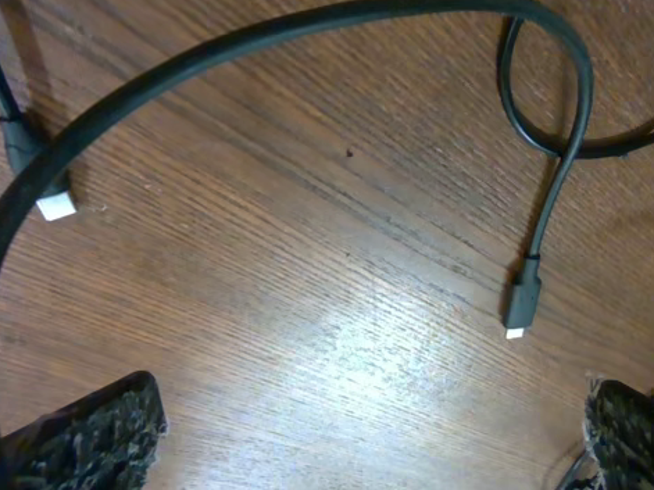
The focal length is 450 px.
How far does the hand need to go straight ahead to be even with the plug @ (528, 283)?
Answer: Approximately 3.2 inches.
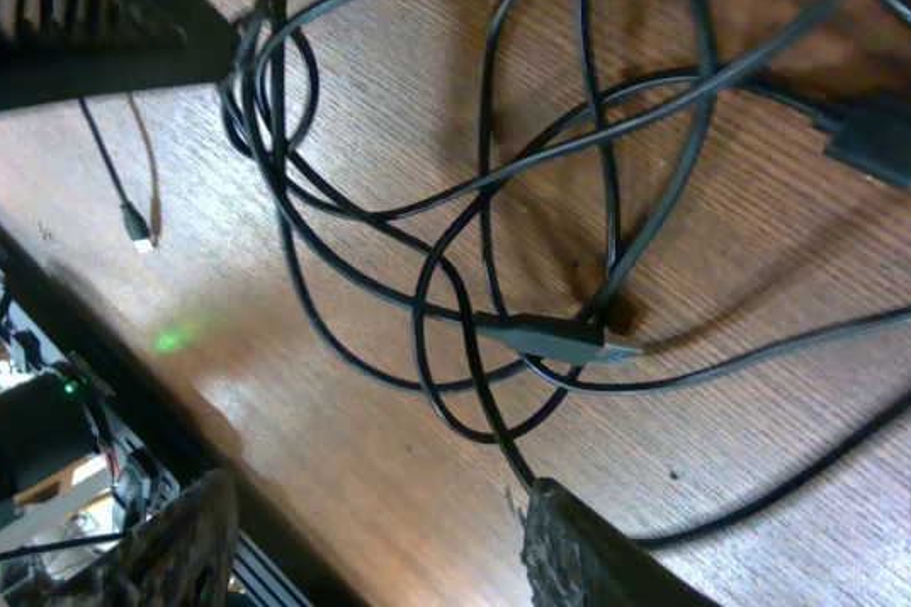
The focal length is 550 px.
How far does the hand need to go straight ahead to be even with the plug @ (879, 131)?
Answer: Approximately 2.0 inches.
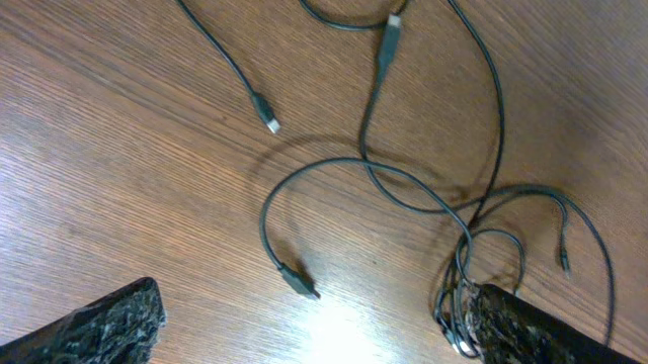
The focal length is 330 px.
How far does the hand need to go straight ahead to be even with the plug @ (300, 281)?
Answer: Approximately 5.1 inches.
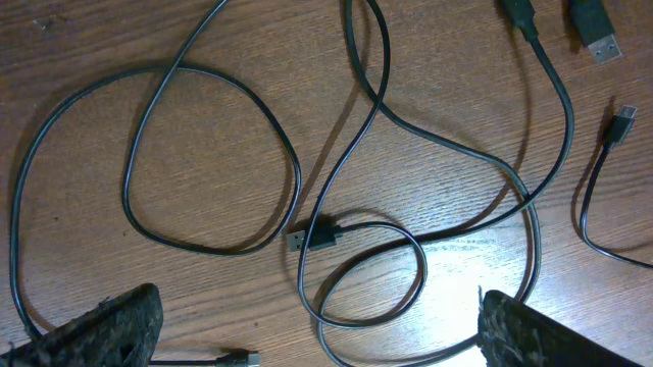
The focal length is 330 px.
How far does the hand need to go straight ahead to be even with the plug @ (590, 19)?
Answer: Approximately 5.5 inches.
